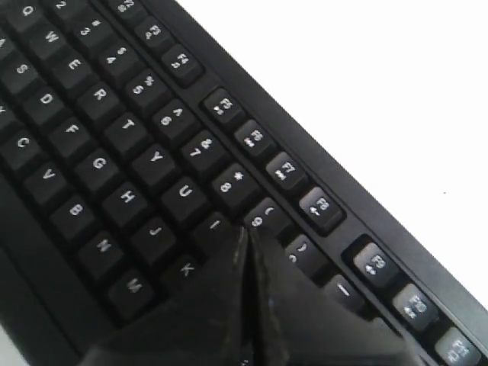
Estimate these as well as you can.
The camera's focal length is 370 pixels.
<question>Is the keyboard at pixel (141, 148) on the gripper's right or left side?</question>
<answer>Left.</answer>
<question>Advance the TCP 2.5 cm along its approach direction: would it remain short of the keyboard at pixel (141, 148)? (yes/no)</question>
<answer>Yes.</answer>
